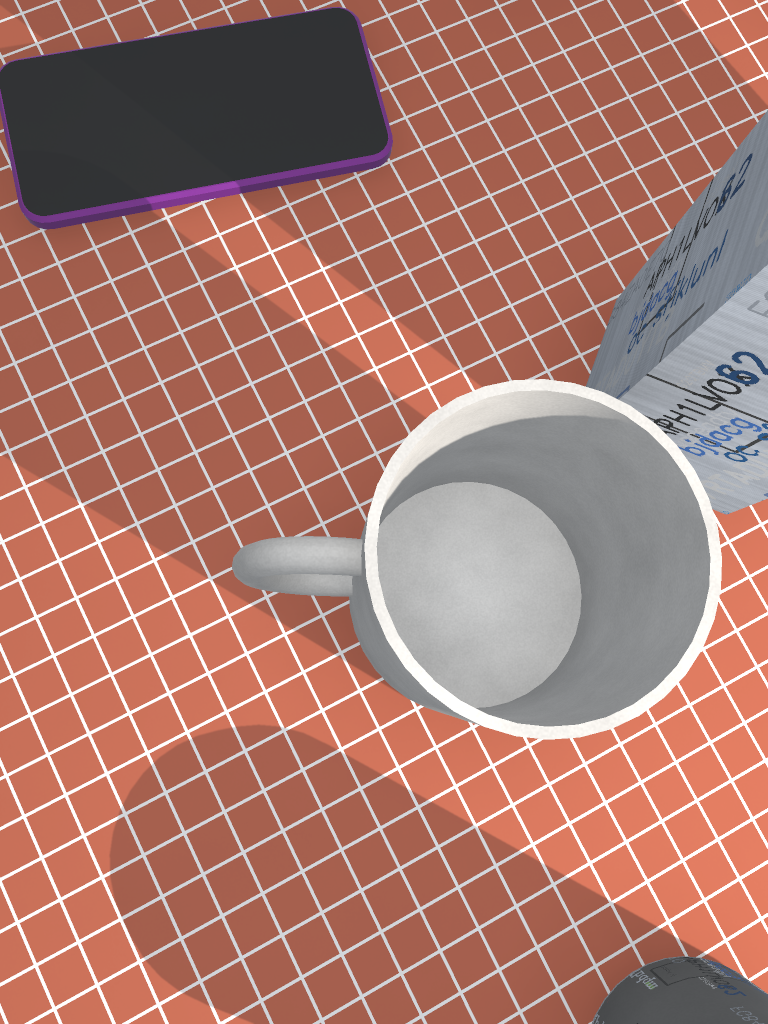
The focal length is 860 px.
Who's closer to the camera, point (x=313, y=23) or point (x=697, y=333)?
Point (x=697, y=333).

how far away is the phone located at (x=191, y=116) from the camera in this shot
Approx. 34.1 cm.

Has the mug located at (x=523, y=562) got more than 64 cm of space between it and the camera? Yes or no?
No.

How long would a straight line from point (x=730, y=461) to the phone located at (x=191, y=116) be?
Approx. 24.3 cm.

